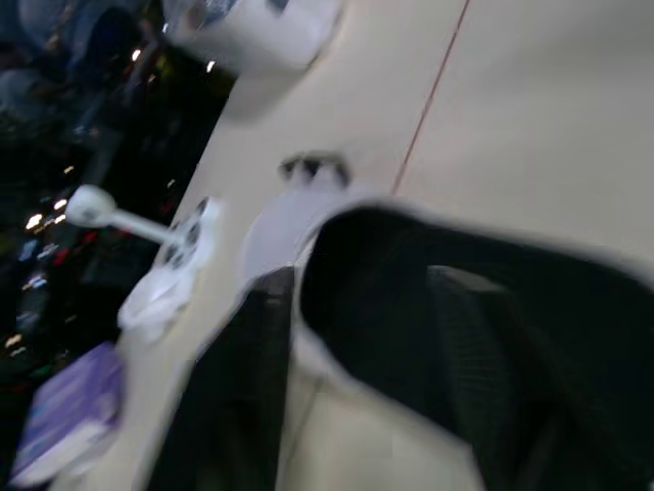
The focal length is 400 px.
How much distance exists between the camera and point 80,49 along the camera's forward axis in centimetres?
85.3

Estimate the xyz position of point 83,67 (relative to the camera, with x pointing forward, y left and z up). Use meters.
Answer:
(0.859, 0.531, 0.389)

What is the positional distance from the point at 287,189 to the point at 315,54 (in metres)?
0.132

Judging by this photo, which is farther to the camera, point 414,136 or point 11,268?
point 11,268

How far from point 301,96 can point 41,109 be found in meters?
0.755

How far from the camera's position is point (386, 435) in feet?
0.578

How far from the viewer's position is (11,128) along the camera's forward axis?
2.696ft

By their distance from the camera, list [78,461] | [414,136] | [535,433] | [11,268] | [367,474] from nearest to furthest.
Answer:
[535,433] → [367,474] → [414,136] → [78,461] → [11,268]

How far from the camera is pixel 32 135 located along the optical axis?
32.97 inches

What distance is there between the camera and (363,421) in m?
0.189

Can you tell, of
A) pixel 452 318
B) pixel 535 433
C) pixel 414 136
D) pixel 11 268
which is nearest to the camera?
pixel 535 433

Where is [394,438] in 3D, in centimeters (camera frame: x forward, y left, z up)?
(17.2, -2.9, -8.2)

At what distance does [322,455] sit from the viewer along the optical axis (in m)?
0.201

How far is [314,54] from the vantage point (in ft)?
1.192

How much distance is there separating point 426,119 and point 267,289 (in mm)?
195

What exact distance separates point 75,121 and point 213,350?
100.3cm

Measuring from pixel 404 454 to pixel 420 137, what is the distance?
0.560 feet

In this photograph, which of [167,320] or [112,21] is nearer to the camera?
[167,320]

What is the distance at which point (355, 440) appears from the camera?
18.9cm

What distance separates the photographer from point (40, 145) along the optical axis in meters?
0.844

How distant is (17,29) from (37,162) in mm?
265

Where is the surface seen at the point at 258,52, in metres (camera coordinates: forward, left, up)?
(0.371, 0.065, 0.180)
